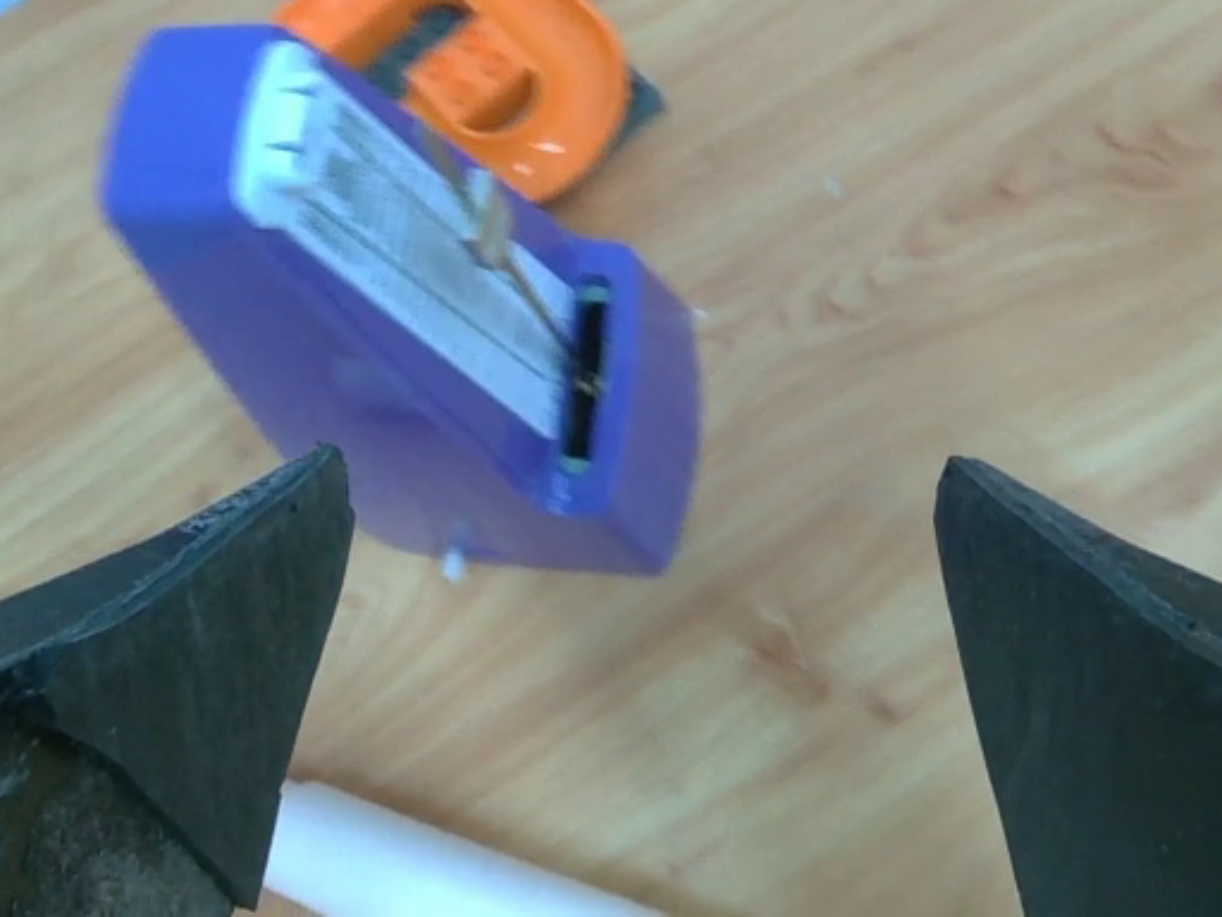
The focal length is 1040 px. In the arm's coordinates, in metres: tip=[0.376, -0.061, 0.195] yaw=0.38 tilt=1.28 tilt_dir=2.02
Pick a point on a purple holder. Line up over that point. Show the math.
Purple holder: at (502, 485)
Spot straight below the gripper: (768, 628)
Offset right in the image ≈ -0.057 m
Offset up in the image ≈ 0.025 m
Image right, in the arm's axes = (cos(yaw), sin(yaw)) = (cos(0.38), sin(0.38)) = (0.929, 0.371)
Image up, in the arm's axes = (-sin(yaw), cos(yaw)) = (-0.371, 0.929)
Move = offset right * image right + offset up * image up = -0.057 * (0.929, 0.371) + 0.025 * (-0.371, 0.929) = (-0.062, 0.002) m
Goal = tip + move = (0.376, -0.061) + (-0.062, 0.002) = (0.314, -0.059) m
Length of the move = sqrt((-0.062)^2 + 0.002^2) = 0.062 m
Already lined up (within 0.02 m)? 0.062 >= 0.02, so no
